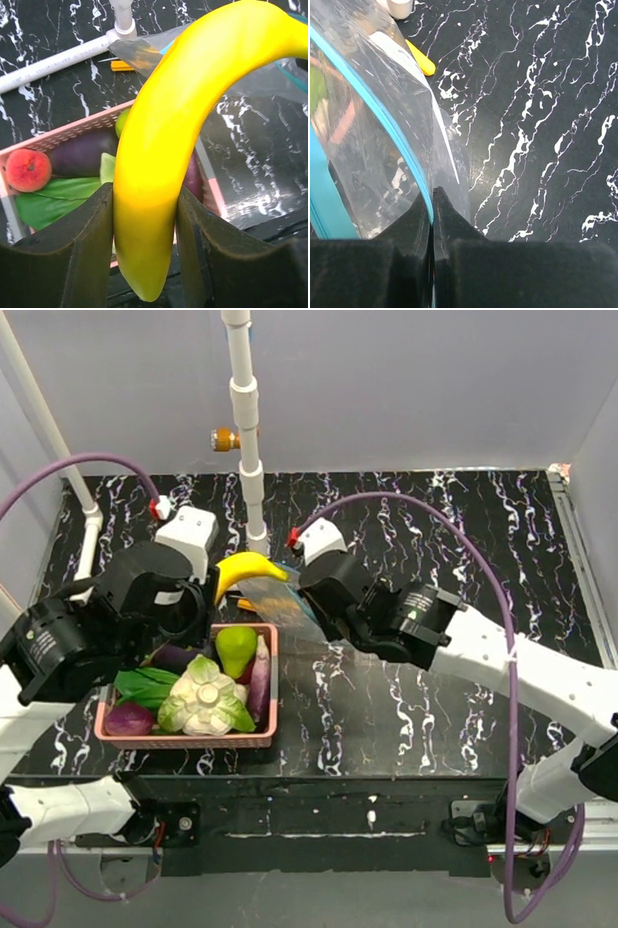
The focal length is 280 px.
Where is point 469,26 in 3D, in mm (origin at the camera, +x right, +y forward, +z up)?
(7, 401, 182)

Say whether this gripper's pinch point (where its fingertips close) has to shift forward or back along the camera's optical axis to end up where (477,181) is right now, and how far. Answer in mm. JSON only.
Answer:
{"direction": "forward", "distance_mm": 245}

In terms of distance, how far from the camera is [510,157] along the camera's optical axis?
1.335ft

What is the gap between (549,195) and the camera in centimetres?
42.0

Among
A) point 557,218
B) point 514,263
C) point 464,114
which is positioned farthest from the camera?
point 557,218

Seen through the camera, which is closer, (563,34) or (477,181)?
(477,181)

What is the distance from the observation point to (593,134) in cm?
44.3

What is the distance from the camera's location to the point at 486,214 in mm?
394

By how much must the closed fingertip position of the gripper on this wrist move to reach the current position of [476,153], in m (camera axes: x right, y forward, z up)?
(0.034, 0.247, 0.022)

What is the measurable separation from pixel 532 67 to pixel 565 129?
0.344 ft

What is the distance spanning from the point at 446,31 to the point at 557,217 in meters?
0.311

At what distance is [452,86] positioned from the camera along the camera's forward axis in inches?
15.37

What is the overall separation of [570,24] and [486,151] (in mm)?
238

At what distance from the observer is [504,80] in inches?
16.17

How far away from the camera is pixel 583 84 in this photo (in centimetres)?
44.3

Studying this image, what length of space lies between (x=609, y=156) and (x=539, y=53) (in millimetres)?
189

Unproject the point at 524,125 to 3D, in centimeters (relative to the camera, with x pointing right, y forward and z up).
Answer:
(8.7, 41.5, 4.1)

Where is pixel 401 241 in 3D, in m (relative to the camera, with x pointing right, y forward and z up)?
(-0.018, 0.077, -0.025)

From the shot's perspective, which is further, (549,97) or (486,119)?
(549,97)

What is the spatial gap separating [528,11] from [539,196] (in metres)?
0.274

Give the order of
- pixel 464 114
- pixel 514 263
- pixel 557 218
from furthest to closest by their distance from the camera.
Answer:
pixel 557 218, pixel 464 114, pixel 514 263

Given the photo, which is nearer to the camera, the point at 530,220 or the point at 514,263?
the point at 514,263

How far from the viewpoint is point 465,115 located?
0.393 metres

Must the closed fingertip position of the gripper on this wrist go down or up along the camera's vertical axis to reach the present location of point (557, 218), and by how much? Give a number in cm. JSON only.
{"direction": "down", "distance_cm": 7.4}

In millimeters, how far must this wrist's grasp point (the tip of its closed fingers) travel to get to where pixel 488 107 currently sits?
274

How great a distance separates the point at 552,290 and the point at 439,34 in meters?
0.404

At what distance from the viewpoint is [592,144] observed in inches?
17.38
